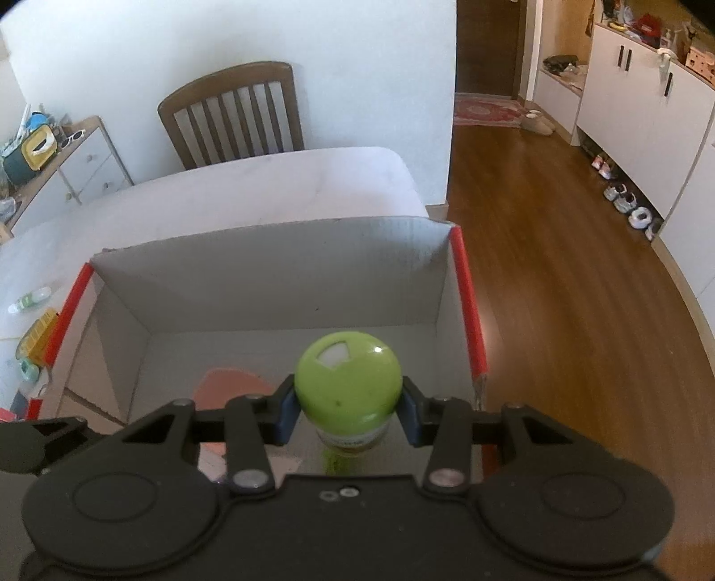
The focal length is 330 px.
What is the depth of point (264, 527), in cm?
4.4
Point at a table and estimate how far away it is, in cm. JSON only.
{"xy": [224, 201], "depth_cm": 40.2}
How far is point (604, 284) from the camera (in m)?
1.139
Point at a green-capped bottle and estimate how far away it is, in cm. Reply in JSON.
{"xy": [347, 386], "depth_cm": 11.6}
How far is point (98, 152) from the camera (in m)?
0.870
